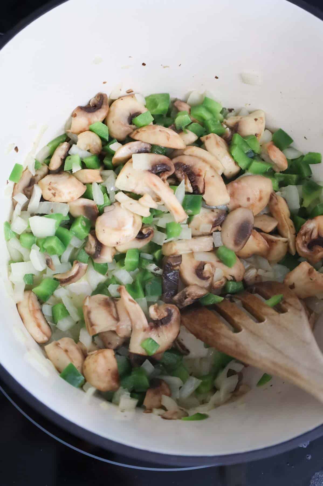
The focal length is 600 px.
Q1. Tell me the distance from the viewpoint to the browned mushroom slice at [283, 220]. Measure in meters. Number only.
A1. 0.366

Q2. Distance from the spot at pixel [57, 86] to the browned mushroom slice at [283, 220]? Measure in meters. Number only.
A2. 0.155

Q3. Would you say the sliced mushroom at [150, 188] lies more than 0.16 m from where the camera is?
A3. Yep.

Q4. How far away from the viewer does the spot at pixel [114, 323] sit? Measure in meters. Number only.
A4. 0.336

